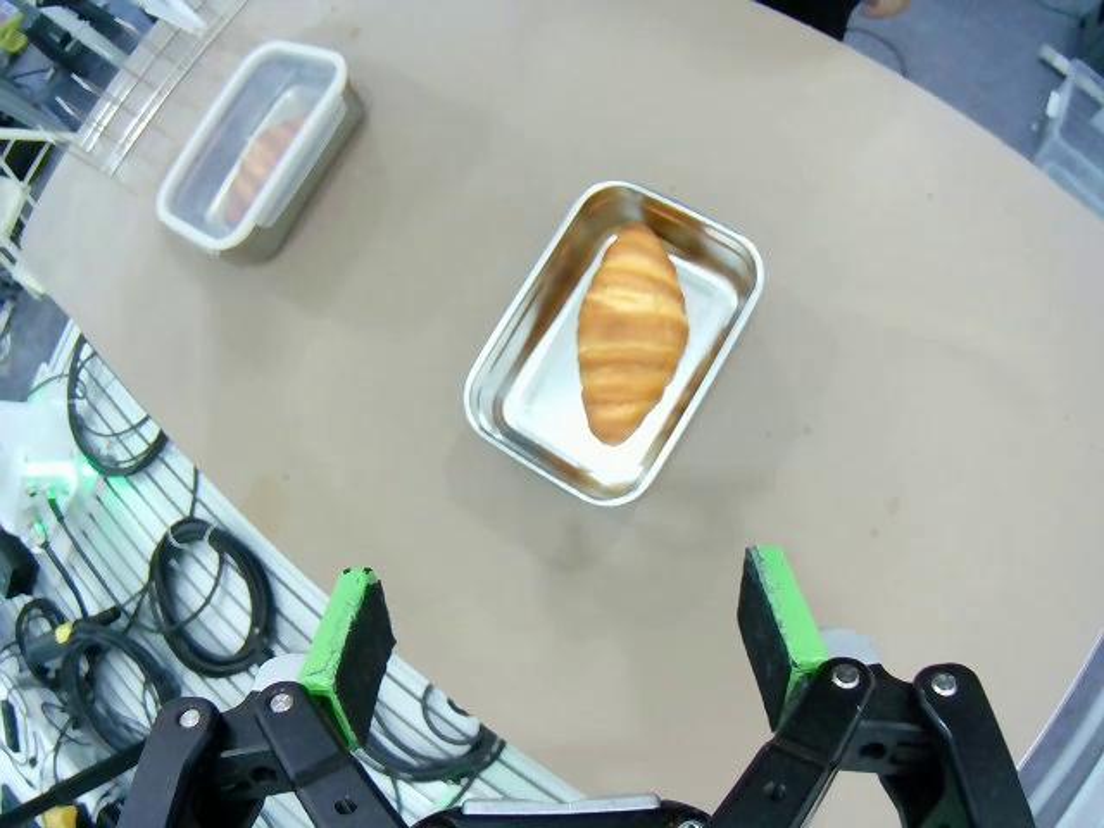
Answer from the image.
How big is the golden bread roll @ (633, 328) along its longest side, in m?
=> 0.136 m or so.
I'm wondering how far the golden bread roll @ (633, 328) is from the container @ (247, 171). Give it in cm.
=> Straight line: 36.0 cm.
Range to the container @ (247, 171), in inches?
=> Depth: 18.2 in.
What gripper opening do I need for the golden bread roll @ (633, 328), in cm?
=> Best guess: 6.8 cm.
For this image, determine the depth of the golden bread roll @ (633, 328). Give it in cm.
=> That's 37.1 cm.
